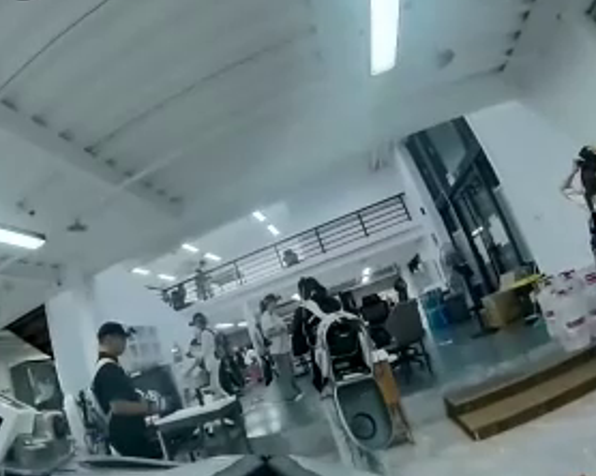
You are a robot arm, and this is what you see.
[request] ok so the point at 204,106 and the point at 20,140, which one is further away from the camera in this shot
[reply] The point at 204,106.
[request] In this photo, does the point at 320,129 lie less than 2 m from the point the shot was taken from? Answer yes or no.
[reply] No.
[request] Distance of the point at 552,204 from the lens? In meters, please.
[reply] About 3.21 m.
